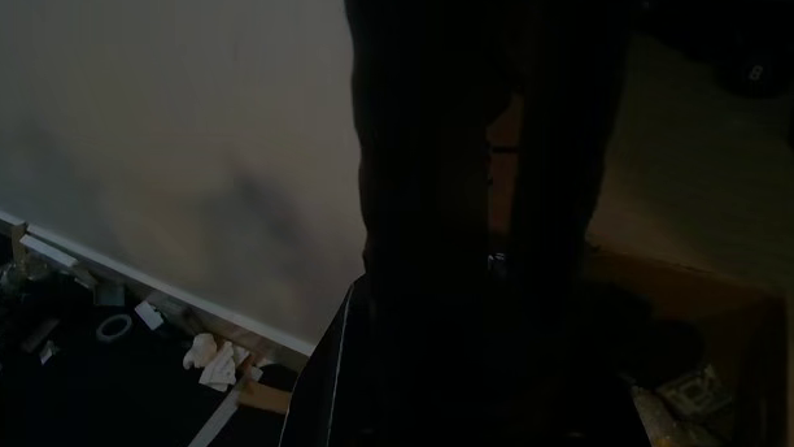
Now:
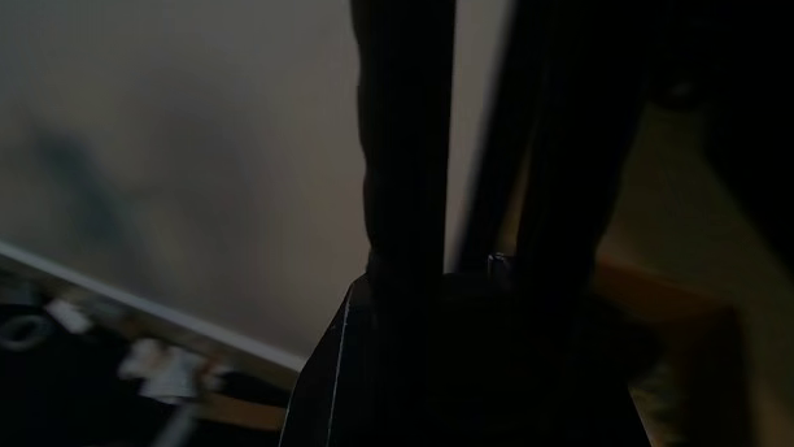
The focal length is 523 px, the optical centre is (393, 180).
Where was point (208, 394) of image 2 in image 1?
[251, 383]
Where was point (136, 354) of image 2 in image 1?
[196, 347]
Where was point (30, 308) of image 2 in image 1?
[122, 309]
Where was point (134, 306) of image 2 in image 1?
[193, 304]
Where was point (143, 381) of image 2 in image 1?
[202, 371]
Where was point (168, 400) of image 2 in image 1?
[219, 388]
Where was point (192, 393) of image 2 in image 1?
[237, 381]
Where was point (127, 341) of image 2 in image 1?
[192, 336]
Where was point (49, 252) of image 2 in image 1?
[129, 260]
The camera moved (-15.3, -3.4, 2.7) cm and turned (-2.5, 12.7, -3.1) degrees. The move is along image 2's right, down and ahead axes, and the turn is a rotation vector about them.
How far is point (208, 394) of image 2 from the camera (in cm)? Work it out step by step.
Same point in image 1: (251, 383)
Lens distortion: small
Without the rotation = (251, 383) rotated by (2.5, -12.7, 3.1) degrees = (108, 363)
Parallax in x = 108 − 208 = -100 px
Pixels from centre = 108 − 393 = -285 px
Depth = (focal length × move right − pixels from centre × move ahead) ÷ parallax = (523 × (-15.3) − (-285) × 2.7) ÷ (-100) = (-8001.9 − (-769.5)) ÷ (-100) = -7232.4 ÷ (-100) = 72.3 cm
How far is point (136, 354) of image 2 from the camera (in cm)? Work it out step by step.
Same point in image 1: (196, 347)
Lens distortion: small
Without the rotation = (196, 347) rotated by (2.5, -12.7, 3.1) degrees = (43, 325)
Parallax in x = 43 − 136 = -93 px
Pixels from centre = 43 − 393 = -350 px
Depth = (focal length × move right − pixels from centre × move ahead) ÷ parallax = (523 × (-15.3) − (-350) × 2.7) ÷ (-93) = (-8001.9 − (-945)) ÷ (-93) = -7056.9 ÷ (-93) = 75.9 cm
